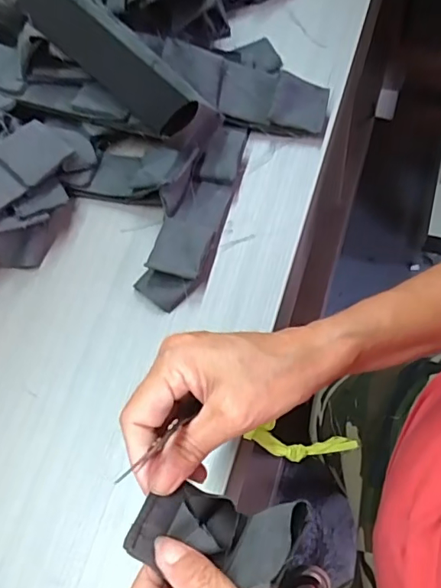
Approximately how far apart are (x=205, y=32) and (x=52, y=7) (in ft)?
0.443

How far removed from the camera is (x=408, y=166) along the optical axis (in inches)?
52.08

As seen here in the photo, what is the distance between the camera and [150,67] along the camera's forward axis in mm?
472

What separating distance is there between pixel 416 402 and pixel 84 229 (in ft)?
1.108

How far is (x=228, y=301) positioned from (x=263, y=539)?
24.3 centimetres

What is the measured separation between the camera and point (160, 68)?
47.1cm

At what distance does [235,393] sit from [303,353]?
4.3 centimetres

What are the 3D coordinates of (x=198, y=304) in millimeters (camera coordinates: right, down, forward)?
(-17, 13, 446)

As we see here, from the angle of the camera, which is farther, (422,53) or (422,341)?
(422,53)

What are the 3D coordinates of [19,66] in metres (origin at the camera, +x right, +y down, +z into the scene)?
(-0.172, -0.191, 0.515)

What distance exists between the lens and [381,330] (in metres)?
0.288

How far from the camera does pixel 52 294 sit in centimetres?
46.7

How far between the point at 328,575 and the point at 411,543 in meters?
0.758

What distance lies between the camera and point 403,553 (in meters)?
0.314

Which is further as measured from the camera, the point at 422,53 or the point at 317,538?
the point at 422,53

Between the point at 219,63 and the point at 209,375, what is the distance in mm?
340

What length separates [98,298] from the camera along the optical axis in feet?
1.522

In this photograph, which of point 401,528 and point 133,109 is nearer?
point 401,528

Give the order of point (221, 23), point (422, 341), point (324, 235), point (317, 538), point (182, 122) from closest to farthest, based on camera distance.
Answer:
point (422, 341) < point (182, 122) < point (221, 23) < point (317, 538) < point (324, 235)

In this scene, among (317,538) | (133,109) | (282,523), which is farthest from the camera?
(317,538)

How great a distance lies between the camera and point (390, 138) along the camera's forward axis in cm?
127.4

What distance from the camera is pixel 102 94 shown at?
1.632 feet

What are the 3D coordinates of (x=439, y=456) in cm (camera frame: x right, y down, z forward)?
(15.4, 11.4, 33.3)
